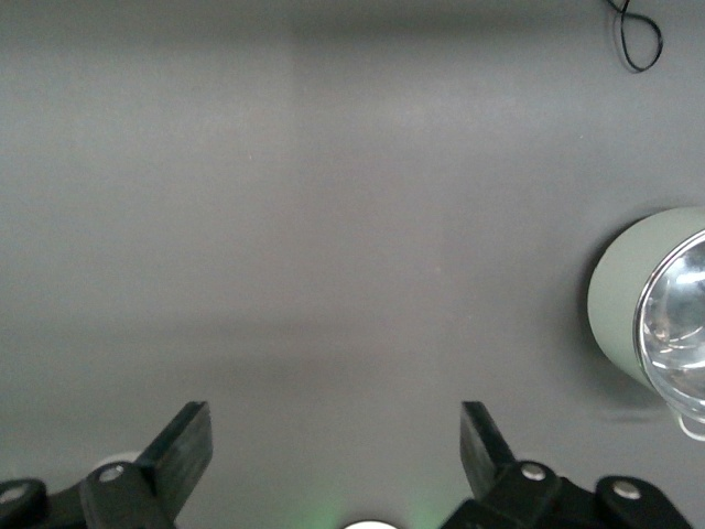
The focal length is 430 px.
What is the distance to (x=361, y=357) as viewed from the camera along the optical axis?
2.105 feet

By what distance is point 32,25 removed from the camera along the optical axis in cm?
57.9

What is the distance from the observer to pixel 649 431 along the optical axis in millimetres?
637

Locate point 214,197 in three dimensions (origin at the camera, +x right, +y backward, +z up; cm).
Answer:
(-20.2, -60.9, 9.8)

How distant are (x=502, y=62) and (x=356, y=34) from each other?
0.195 meters

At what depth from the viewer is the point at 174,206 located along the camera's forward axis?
61.5 centimetres

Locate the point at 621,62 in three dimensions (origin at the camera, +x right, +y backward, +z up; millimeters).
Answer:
(344, -546, 264)

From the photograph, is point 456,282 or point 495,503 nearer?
point 495,503

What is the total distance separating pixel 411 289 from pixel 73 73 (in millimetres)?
563

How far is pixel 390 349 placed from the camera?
2.089 ft

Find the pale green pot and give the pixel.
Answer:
(651, 304)

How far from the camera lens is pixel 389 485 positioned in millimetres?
680

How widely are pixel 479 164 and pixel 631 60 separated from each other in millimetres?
229

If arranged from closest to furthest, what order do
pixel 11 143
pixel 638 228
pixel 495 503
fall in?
1. pixel 495 503
2. pixel 638 228
3. pixel 11 143

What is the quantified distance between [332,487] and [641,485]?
2.207 ft

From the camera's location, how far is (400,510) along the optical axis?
0.687m

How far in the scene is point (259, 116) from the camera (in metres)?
0.584

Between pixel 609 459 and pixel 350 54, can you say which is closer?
pixel 350 54
